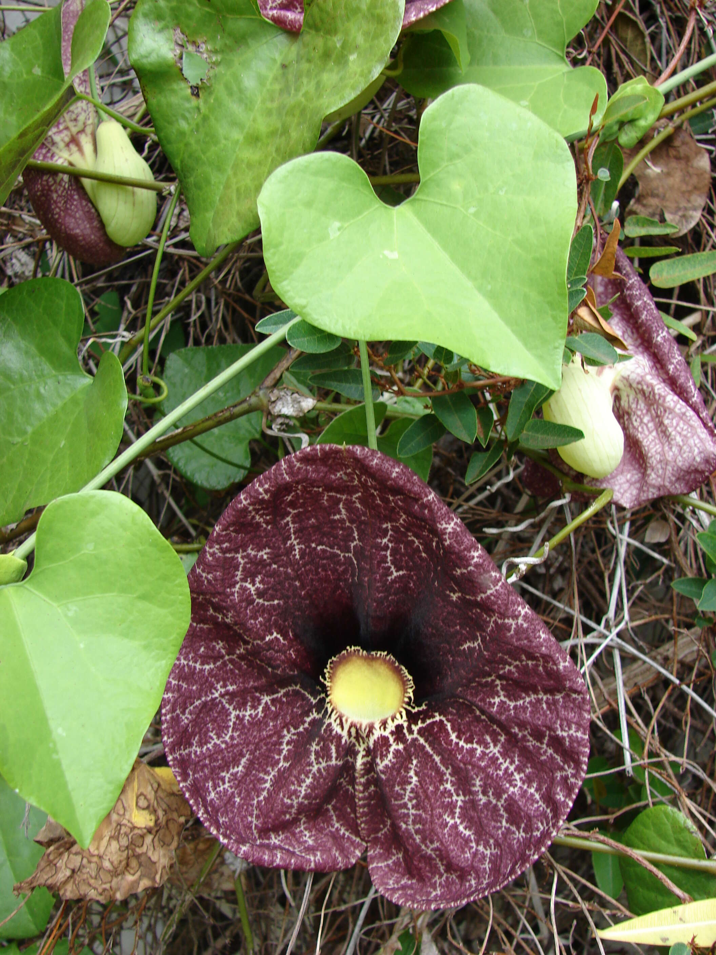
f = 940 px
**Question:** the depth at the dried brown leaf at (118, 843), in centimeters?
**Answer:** That's 18.9cm.

